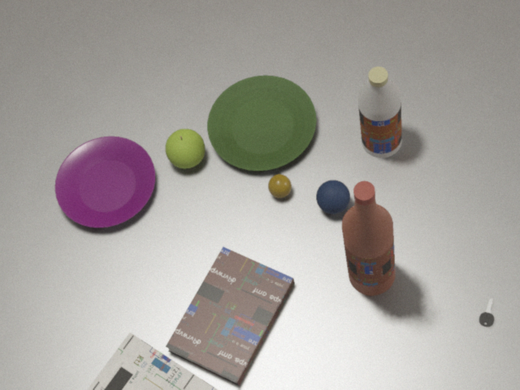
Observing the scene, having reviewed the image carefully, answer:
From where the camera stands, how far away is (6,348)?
1.85 m

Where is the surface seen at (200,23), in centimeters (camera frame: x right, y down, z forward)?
(-11.1, -31.7, 209.6)

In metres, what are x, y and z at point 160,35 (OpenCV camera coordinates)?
(-0.184, -0.295, 2.095)

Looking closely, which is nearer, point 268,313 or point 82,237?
point 268,313

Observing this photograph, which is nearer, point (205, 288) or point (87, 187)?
point (205, 288)

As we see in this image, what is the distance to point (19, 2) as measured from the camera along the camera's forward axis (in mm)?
2171

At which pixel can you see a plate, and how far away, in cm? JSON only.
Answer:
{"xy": [105, 181], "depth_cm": 196.6}

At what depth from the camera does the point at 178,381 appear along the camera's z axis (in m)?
1.75

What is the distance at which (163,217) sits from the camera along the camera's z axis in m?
1.93

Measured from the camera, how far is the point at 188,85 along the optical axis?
203.8 centimetres

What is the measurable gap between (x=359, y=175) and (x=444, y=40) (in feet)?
1.01

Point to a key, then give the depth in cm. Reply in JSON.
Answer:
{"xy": [487, 316], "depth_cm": 177.4}

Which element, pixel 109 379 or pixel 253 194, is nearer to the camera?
pixel 109 379

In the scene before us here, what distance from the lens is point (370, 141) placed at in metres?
1.89

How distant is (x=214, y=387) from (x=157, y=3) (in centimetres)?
77.1

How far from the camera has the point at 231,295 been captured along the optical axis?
1821mm

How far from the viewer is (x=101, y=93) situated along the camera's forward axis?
2.05m

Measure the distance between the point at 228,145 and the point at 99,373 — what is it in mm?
454

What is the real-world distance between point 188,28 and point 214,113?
20.6 cm
